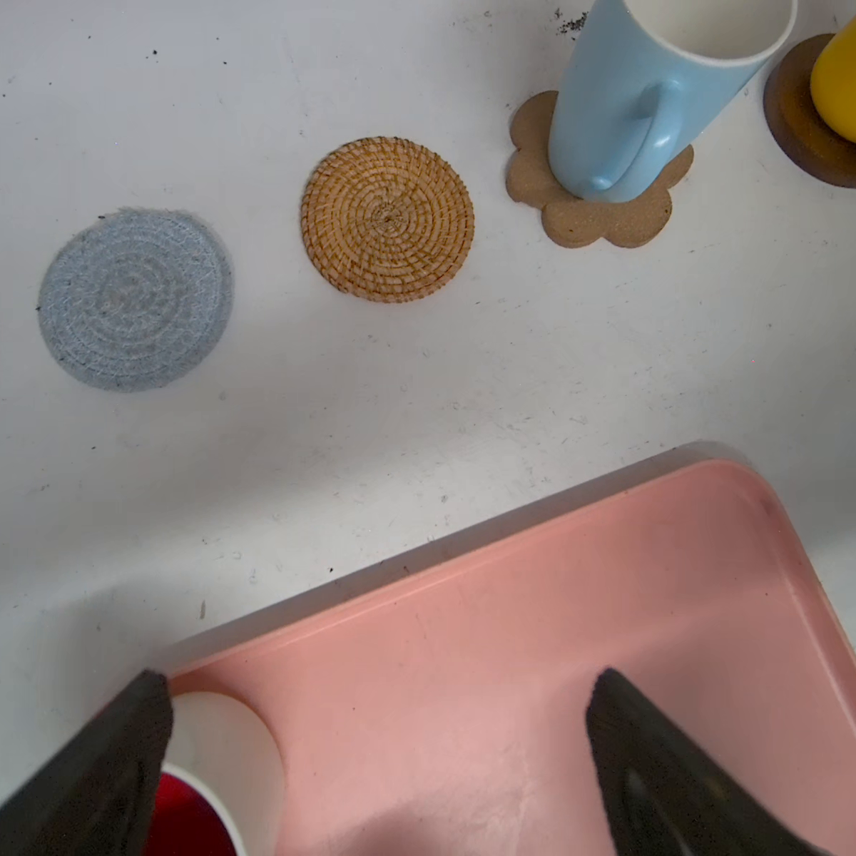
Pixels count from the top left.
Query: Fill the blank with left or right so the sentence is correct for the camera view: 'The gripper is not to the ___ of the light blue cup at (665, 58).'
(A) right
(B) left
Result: A
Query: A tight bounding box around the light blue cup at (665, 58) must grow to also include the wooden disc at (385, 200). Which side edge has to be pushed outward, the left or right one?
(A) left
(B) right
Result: A
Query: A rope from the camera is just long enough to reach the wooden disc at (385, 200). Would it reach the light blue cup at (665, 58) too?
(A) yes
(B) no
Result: A
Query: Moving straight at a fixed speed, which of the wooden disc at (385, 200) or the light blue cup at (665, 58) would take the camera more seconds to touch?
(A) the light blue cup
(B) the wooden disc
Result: B
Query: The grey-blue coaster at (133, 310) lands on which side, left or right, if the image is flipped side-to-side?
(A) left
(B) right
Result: B
